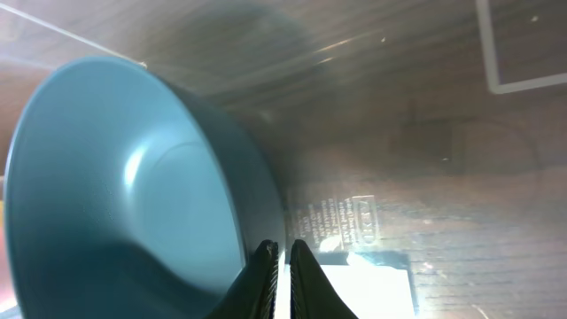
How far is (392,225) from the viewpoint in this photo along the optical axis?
139 millimetres

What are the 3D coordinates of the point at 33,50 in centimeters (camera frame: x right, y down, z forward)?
(-23.8, -10.3, 27.3)

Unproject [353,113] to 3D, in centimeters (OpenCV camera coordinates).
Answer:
(3.7, -2.2, 14.5)

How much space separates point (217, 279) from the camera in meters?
0.172

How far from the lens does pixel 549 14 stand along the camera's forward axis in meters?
0.111

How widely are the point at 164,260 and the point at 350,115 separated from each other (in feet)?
0.483

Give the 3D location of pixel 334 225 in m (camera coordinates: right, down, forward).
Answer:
(0.028, 0.035, 0.151)

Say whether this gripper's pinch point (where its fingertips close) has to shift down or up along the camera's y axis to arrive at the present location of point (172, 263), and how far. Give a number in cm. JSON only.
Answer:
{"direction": "down", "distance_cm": 3.3}

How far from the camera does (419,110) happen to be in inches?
5.19

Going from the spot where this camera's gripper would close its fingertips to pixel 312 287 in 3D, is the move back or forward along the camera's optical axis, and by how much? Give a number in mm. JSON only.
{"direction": "back", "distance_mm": 31}

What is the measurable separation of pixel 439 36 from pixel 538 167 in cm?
6.7

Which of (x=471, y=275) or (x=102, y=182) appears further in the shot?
(x=102, y=182)

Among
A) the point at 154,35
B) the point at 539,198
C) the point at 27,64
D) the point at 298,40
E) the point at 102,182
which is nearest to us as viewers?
the point at 539,198

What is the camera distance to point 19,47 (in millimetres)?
283

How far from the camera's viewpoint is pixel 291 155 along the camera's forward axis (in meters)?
0.161

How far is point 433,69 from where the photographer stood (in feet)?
0.422

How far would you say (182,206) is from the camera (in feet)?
0.593

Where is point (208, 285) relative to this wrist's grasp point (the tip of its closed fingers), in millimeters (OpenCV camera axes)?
(-44, 43, 80)

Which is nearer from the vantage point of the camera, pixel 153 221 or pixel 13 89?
pixel 153 221

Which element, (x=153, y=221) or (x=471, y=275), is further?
(x=153, y=221)

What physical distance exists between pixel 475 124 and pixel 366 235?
7.0cm

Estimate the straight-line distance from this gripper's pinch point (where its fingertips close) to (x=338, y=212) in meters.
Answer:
0.064

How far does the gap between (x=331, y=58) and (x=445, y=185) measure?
0.269ft

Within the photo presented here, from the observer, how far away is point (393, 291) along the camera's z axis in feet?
0.458

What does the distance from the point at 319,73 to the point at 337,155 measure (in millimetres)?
44

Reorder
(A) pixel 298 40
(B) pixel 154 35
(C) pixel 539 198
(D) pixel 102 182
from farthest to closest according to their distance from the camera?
1. (B) pixel 154 35
2. (D) pixel 102 182
3. (A) pixel 298 40
4. (C) pixel 539 198

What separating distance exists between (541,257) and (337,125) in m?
0.101
